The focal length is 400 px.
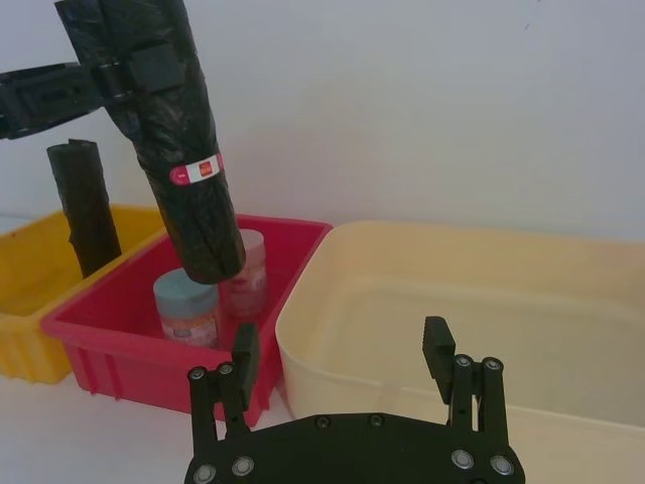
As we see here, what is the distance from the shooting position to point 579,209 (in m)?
0.452

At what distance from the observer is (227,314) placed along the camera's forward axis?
417 mm

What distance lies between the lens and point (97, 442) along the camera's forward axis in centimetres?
28.5

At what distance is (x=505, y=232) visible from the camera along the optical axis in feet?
1.405

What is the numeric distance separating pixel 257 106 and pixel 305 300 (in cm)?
27.0

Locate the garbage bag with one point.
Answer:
(177, 140)

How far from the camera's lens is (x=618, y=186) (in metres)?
0.432

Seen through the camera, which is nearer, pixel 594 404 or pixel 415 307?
pixel 594 404

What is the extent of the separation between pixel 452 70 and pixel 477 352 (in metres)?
0.293

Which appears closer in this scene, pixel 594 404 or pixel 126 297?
pixel 594 404

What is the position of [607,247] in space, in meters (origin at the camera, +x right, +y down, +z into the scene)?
(0.293, 0.006, 0.406)

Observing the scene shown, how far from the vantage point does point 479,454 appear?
10.1 cm

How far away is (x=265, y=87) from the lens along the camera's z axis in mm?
483

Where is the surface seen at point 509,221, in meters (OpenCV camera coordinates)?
(0.225, -0.024, 0.477)

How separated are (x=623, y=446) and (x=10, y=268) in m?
0.567

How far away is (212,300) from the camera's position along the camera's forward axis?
1.058 feet

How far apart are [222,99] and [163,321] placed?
305 mm

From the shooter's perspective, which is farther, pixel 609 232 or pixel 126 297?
pixel 609 232
